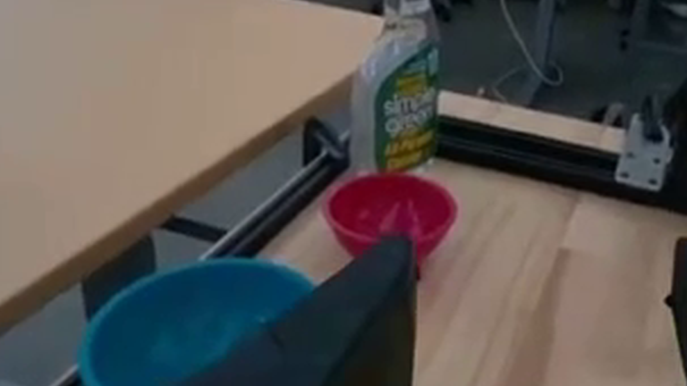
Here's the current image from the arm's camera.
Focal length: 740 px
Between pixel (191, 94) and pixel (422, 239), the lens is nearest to pixel (422, 239).
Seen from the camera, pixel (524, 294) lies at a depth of 64.2 cm.
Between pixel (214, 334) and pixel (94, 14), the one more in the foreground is pixel (214, 334).
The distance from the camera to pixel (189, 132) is 81.4 cm.
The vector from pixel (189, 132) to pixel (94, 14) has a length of 42.4 cm.
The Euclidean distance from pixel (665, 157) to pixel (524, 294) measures 26.1 cm.
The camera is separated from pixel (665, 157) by 76.2 cm.
